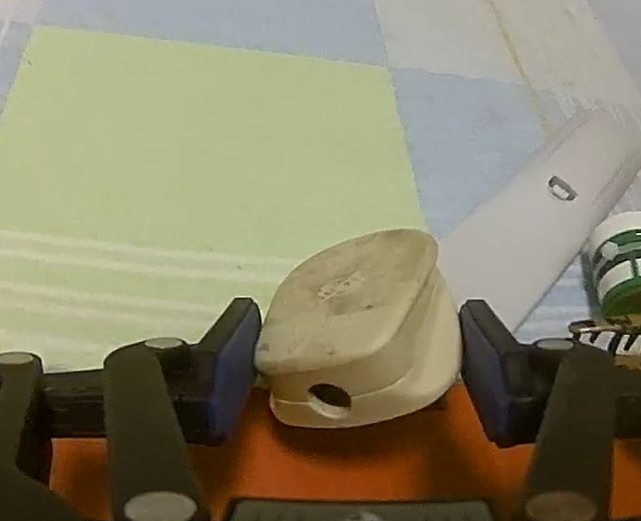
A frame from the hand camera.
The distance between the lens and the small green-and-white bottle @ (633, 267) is 0.21 m.
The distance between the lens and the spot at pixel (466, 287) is 0.21 m.
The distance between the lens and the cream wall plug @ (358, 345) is 0.13 m.
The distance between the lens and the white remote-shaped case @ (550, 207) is 0.23 m.
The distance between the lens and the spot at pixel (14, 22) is 0.24 m.
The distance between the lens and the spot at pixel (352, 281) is 0.15 m.
